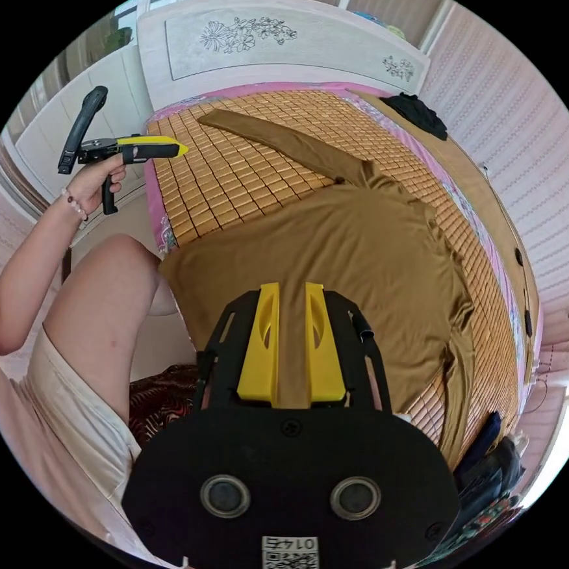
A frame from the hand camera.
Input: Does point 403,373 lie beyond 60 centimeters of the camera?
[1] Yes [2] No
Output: [2] No
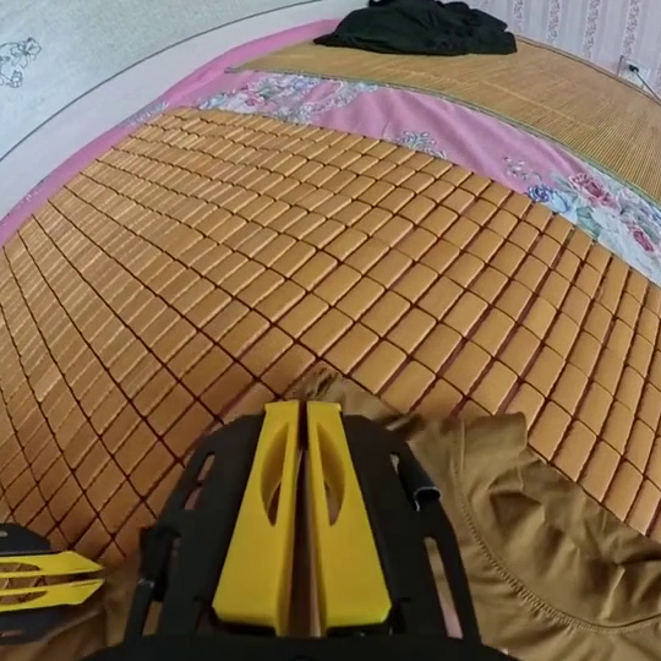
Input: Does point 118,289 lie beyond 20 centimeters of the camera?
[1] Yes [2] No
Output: [1] Yes
